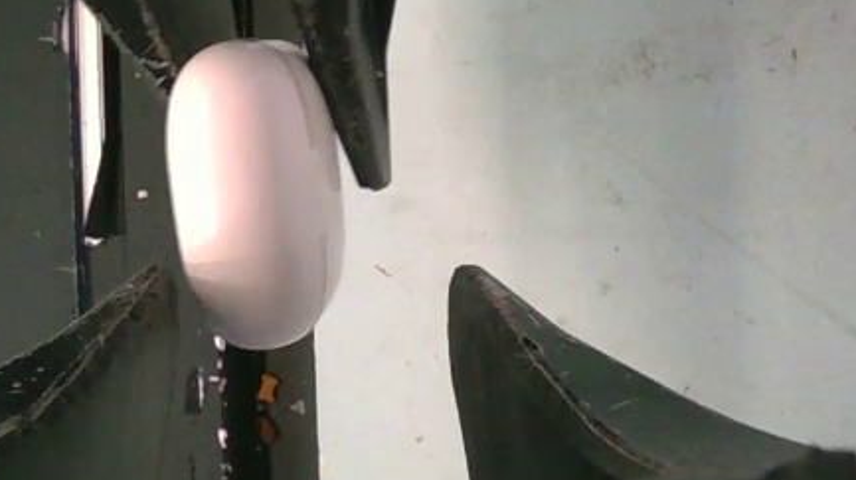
The along-axis distance from the fingertips to the white earbud near (252, 133) works out to 11 millimetres.
The sideways correction needed to align the end effector with the white earbud near (252, 133) is 9 millimetres to the left.
